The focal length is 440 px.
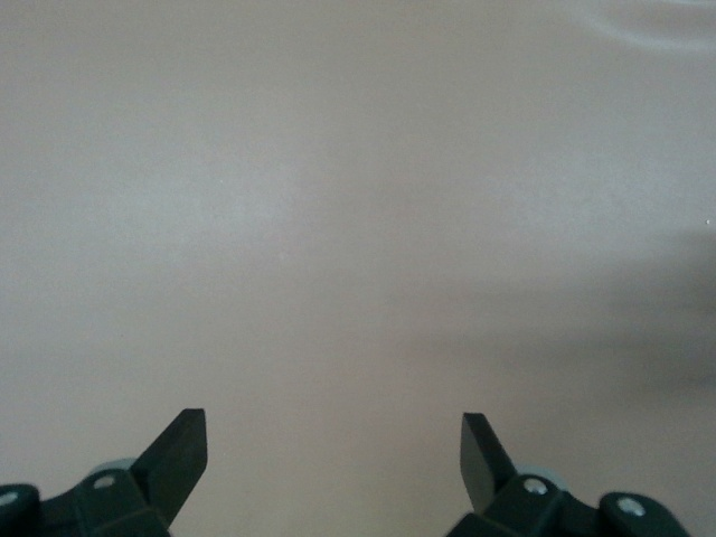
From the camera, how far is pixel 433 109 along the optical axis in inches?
24.40

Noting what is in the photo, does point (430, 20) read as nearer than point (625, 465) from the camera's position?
Yes

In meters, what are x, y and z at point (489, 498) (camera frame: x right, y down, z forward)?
(0.035, 0.061, 0.117)

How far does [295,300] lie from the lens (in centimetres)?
63.3

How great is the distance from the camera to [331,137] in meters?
0.620

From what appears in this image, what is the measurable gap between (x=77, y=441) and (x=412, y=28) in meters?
0.778

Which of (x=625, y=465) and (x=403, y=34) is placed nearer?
(x=403, y=34)

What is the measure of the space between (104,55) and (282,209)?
0.332 m

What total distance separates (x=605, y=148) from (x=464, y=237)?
244 mm

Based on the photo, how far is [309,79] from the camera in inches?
24.20

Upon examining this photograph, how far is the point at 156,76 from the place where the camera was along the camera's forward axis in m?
0.611

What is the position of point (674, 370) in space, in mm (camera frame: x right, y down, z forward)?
(471, 147, 647)

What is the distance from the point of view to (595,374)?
0.646m

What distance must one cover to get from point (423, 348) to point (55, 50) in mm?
675

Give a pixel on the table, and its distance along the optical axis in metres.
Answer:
(336, 430), 0.645 metres

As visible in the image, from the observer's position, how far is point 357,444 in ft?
2.123

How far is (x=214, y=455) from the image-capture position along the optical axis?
645 millimetres
